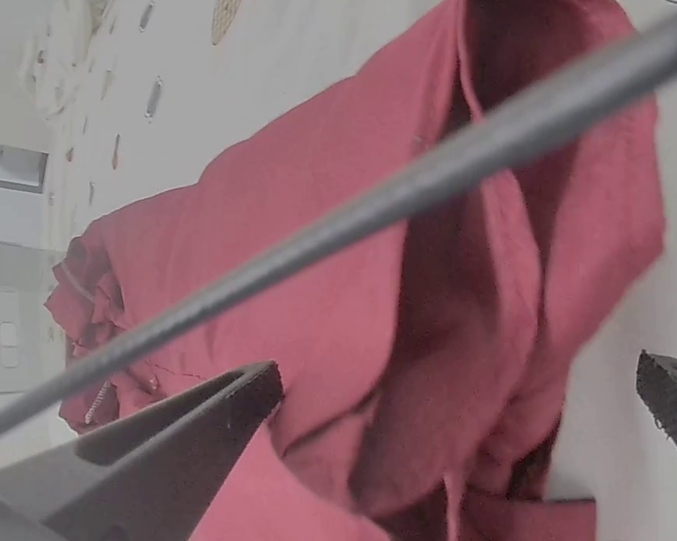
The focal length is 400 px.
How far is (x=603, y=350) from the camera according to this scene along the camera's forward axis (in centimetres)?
9.1

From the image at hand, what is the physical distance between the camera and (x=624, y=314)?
0.283 ft

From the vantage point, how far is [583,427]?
0.314ft

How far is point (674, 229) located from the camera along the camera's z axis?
0.241 ft

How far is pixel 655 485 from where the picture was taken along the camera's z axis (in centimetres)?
7.9

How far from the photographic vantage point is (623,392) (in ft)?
0.284

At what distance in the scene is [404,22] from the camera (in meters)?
0.152
